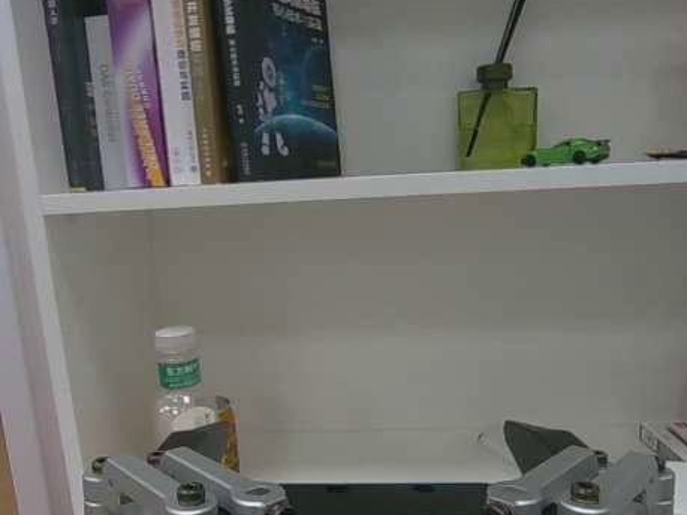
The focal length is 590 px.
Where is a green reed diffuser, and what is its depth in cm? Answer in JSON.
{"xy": [496, 113], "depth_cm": 64.2}
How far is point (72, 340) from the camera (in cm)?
54.8
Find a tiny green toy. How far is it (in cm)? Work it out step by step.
Location: (576, 150)
Edge pixels: (528, 154), (609, 149)
Size in the image = sqrt((609 - 528)**2 + (154 - 149)**2) = 81 px
Real size ~ 6.8 cm
Distance from the camera = focal length * real size / size in the image = 590 * 6.8 / 81 = 49.5 cm
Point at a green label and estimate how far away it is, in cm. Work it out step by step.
Location: (174, 375)
Edge pixels: (159, 374), (199, 374)
Size in the image = 199 - 159 = 40 px
Real size ~ 3.7 cm
Distance from the camera = focal length * real size / size in the image = 590 * 3.7 / 40 = 54.6 cm
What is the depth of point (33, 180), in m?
0.502
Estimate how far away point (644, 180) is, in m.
0.470
